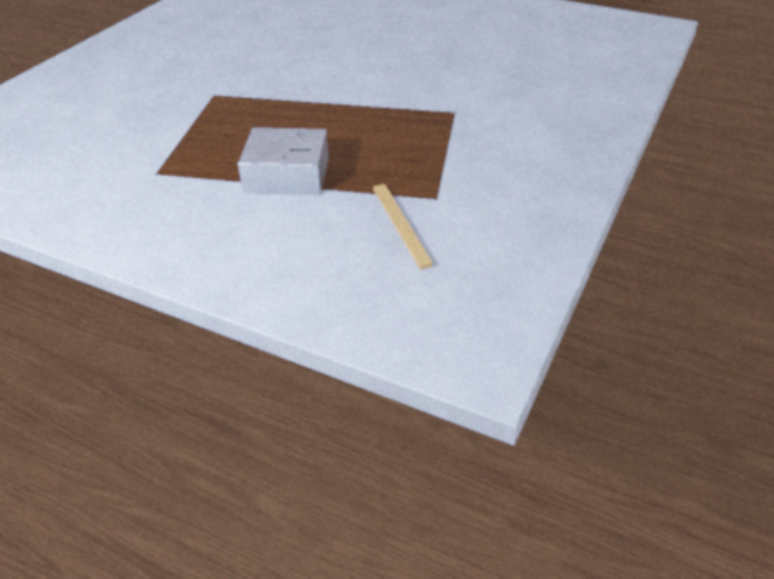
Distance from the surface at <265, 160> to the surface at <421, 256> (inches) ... 9.9
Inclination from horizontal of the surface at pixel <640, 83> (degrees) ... 0
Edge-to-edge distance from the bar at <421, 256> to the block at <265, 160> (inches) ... 2.8
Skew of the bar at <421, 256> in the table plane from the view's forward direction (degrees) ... 18
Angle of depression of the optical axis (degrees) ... 42
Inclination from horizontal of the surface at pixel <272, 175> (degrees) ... 90
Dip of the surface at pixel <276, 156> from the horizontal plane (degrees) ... 1
